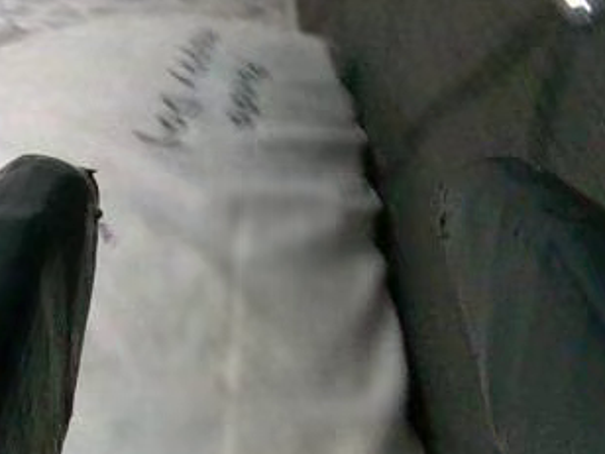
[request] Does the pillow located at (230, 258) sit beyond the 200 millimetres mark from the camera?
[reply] Yes
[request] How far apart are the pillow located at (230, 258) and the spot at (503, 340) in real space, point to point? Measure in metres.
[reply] About 0.305 metres
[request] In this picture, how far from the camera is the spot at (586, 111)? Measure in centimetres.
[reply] About 27.0 centimetres
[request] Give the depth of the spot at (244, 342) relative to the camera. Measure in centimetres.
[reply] About 36.0 centimetres
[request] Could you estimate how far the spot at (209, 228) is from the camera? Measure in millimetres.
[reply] About 404 millimetres
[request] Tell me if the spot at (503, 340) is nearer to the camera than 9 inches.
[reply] Yes
